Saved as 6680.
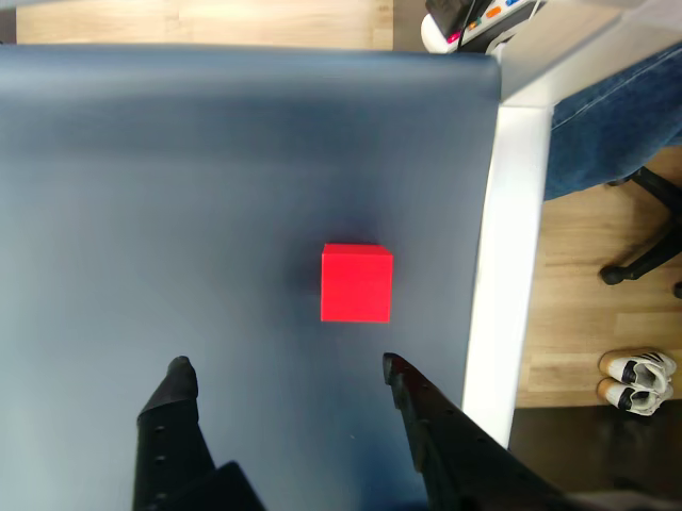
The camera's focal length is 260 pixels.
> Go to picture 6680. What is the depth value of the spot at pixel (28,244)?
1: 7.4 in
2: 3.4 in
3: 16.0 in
1
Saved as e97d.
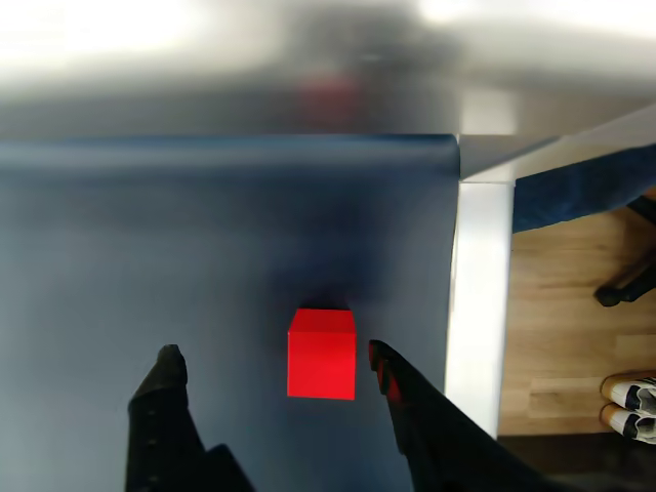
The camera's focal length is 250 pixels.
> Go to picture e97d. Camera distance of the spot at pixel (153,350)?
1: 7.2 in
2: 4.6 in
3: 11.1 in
1
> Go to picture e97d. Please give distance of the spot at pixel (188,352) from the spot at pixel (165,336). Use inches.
0.8 in
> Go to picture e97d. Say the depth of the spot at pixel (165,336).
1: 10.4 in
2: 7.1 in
2
